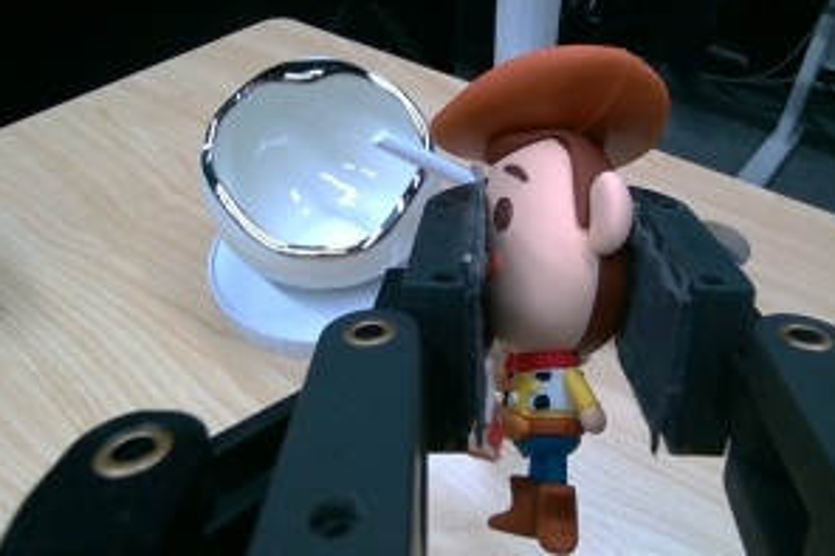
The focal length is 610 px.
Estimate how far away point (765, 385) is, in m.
0.068
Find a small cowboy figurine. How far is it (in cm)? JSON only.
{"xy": [557, 117], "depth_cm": 10.4}
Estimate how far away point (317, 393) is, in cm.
6.2
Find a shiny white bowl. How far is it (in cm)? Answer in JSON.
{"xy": [317, 198], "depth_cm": 39.6}
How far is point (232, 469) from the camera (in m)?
0.065
